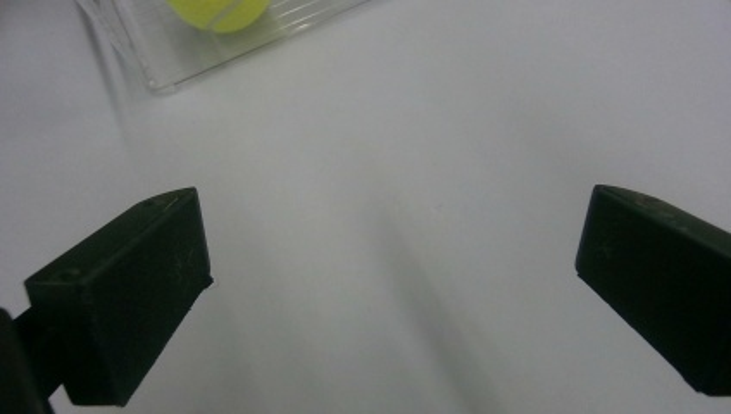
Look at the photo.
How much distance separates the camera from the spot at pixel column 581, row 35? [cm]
23.6 centimeters

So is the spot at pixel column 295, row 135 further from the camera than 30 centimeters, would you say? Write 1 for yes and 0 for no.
0

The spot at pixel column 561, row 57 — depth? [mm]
230 millimeters

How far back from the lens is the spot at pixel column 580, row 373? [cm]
16.2 centimeters

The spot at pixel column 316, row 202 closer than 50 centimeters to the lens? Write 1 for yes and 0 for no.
1

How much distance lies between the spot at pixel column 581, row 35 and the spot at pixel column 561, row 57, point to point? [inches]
1.0 inches

